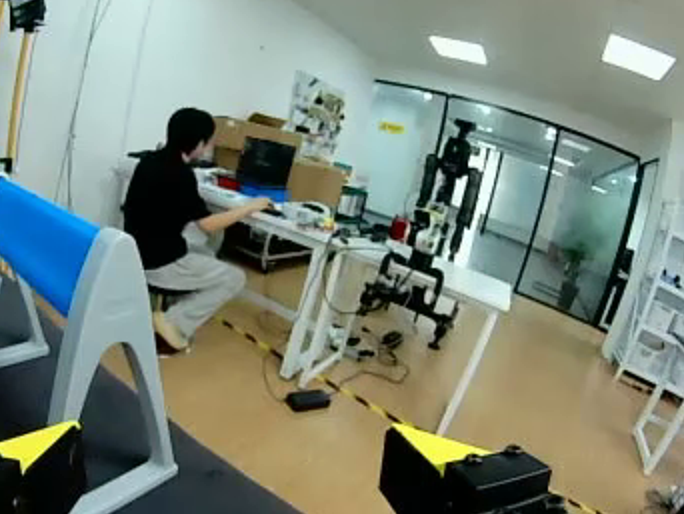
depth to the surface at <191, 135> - 1795 mm
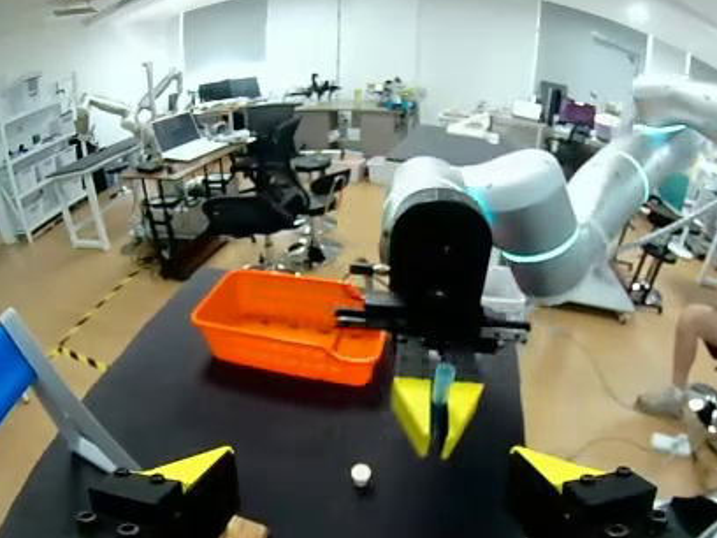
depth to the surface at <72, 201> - 3555 mm
